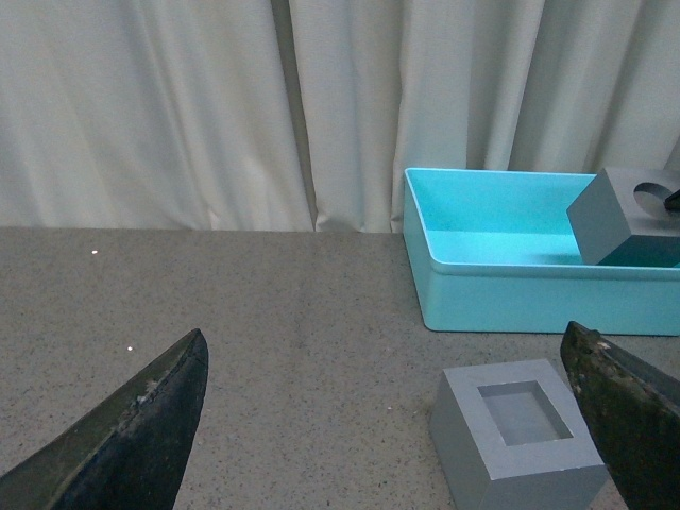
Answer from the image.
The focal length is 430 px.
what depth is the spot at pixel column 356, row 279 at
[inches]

Approx. 22.1in

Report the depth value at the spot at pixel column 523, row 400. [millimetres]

Approx. 326mm

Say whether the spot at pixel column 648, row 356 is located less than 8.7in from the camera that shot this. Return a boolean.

False

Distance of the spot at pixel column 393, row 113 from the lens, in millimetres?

Approx. 575mm

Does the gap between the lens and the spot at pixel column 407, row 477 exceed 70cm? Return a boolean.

False

